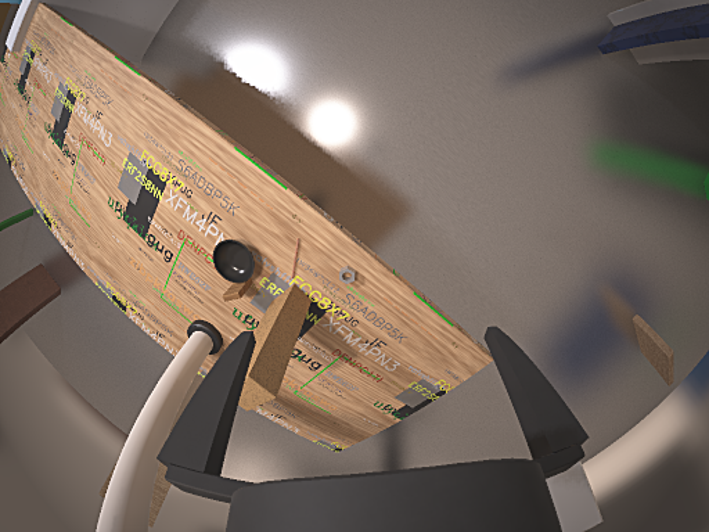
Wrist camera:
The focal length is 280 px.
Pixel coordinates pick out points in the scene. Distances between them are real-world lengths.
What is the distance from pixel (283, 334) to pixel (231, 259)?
7.5 inches
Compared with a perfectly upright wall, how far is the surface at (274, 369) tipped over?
0°
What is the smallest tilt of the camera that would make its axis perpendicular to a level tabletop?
25°
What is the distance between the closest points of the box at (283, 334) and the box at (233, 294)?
2.0 inches
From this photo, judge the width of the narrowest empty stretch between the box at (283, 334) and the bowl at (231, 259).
2.5 inches
